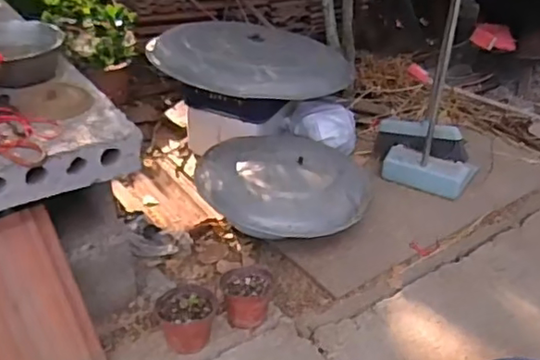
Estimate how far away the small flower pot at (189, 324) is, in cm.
118.7
